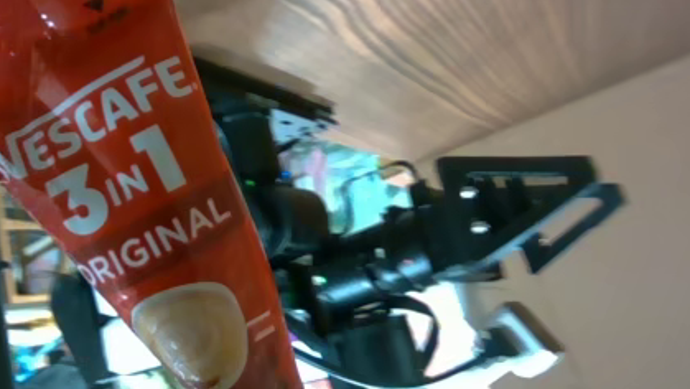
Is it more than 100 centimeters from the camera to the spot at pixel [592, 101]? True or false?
false
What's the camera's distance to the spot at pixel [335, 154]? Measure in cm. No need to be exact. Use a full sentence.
Relative to the camera, the spot at pixel [335, 154] sits at a depth of 75 centimeters.
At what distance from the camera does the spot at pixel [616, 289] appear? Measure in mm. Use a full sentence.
The estimated depth of the spot at pixel [616, 289] from the camera is 780 millimeters.
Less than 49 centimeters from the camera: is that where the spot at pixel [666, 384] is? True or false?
false
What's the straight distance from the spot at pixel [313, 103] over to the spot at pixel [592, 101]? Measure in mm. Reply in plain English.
Straight-line distance, the spot at pixel [313, 103] to the spot at pixel [592, 101]: 468 millimeters.
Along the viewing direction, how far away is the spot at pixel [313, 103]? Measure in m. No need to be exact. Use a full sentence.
From where the picture was taken, the spot at pixel [313, 103] is about 0.56 meters away.
